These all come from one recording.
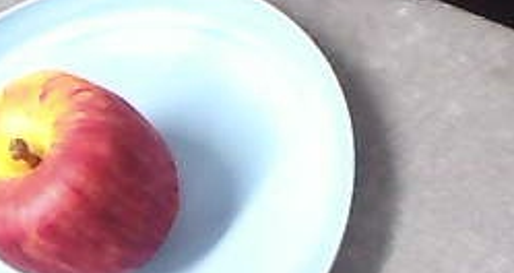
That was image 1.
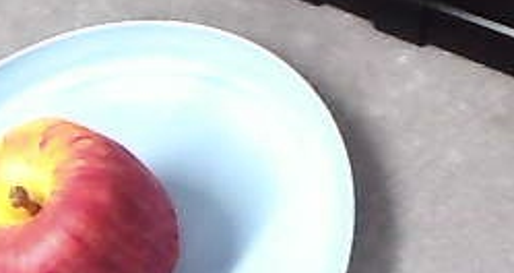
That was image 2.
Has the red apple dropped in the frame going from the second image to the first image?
no

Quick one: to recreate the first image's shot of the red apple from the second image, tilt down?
yes

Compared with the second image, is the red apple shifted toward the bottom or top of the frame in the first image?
top

